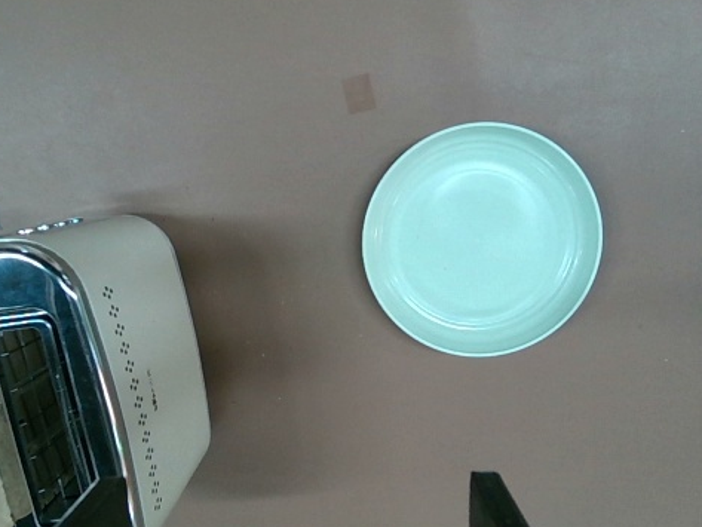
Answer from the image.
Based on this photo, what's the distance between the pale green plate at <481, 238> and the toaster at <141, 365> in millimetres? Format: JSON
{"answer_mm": 294}
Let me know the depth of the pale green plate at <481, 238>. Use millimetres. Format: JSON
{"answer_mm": 501}
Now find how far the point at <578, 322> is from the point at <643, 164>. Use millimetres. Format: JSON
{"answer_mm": 148}
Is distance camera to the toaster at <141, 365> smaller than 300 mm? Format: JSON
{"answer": false}
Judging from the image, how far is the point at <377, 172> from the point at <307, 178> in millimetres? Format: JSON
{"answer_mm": 61}
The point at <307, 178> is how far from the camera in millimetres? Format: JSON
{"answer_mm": 505}
